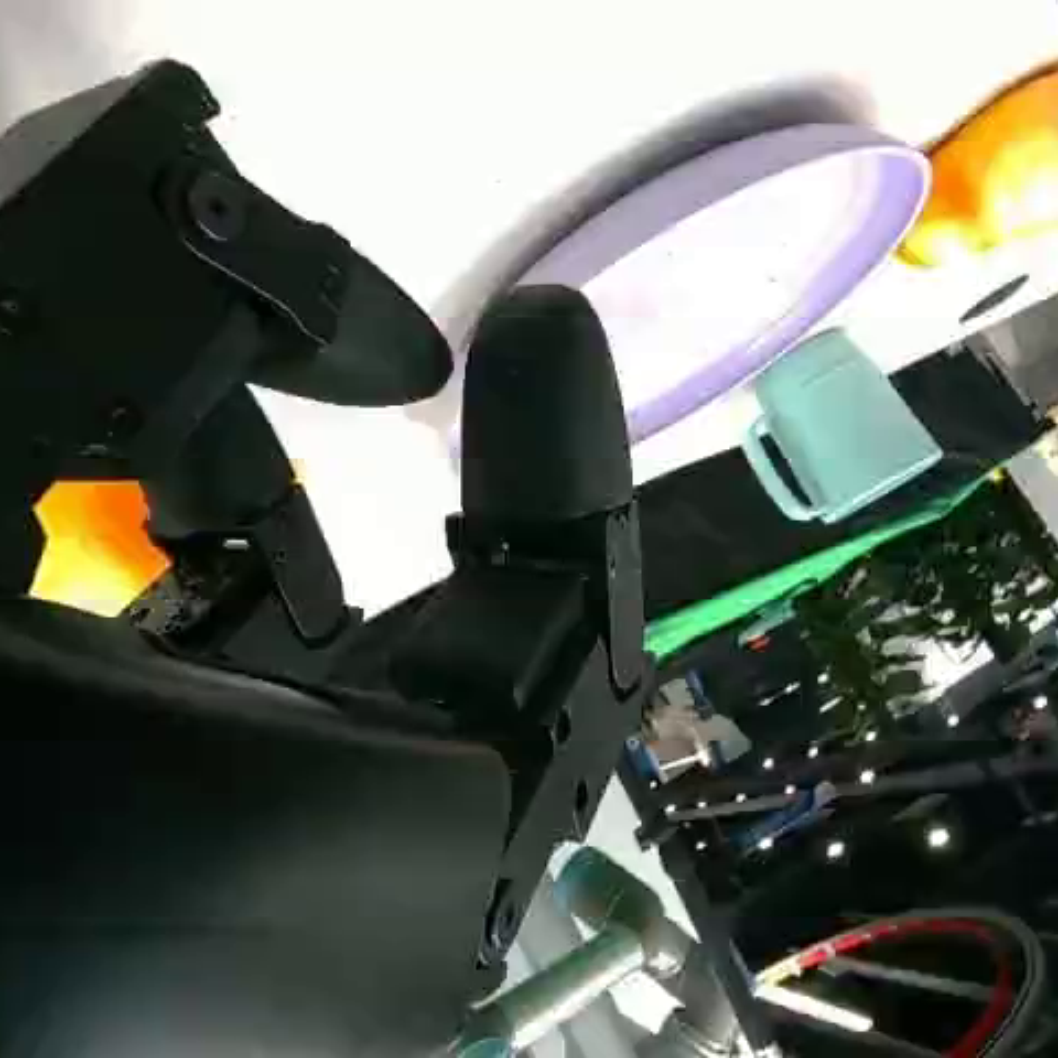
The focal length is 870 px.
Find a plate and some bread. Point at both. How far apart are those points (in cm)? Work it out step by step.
Plate: at (739, 252), depth ~ 32.5 cm
Bread: at (1015, 162), depth ~ 31.7 cm
Gap across the image ~ 10.6 cm
Depth gap = 32.5 - 31.7 = 0.8 cm
Distance = sqrt(gap across the image**2 + depth gap**2) = sqrt(10.6**2 + 0.8**2) = 10.6 cm
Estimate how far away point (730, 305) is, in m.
0.37
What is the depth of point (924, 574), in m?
3.94
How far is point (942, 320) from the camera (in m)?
0.63
